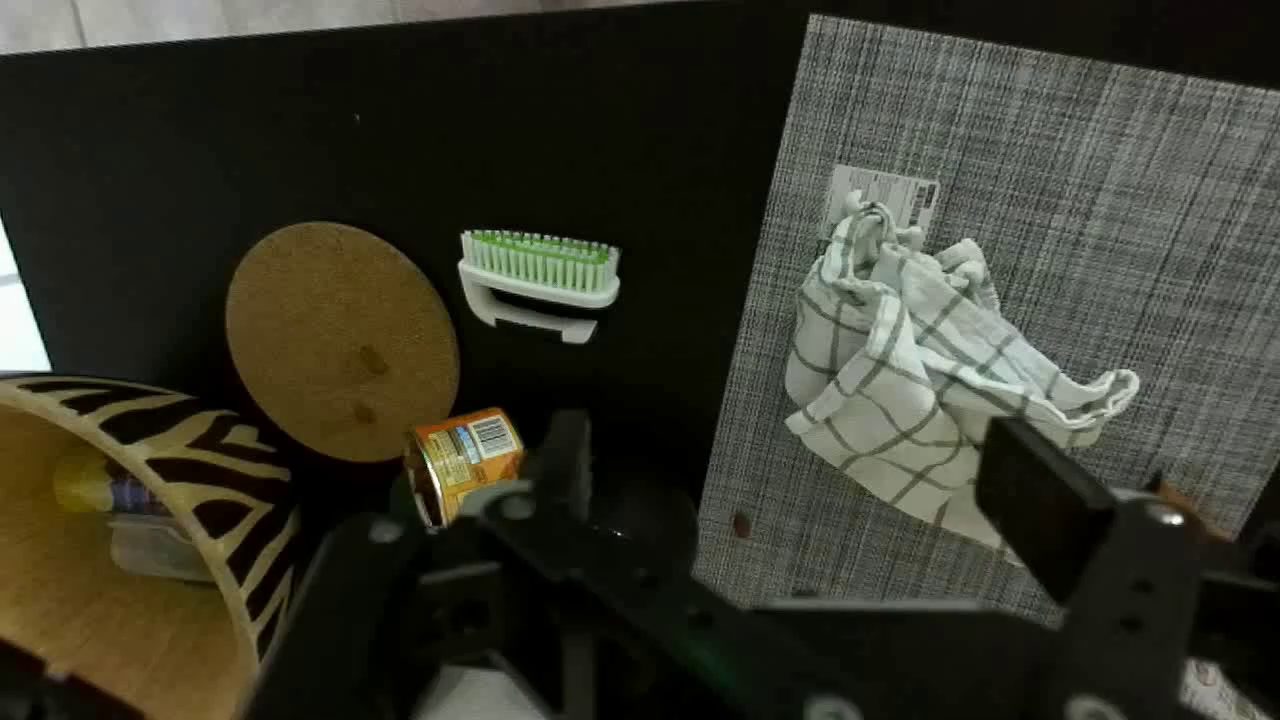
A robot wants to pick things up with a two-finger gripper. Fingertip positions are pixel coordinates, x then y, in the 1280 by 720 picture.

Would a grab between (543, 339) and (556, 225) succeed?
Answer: Yes

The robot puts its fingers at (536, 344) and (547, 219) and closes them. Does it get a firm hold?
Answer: Yes

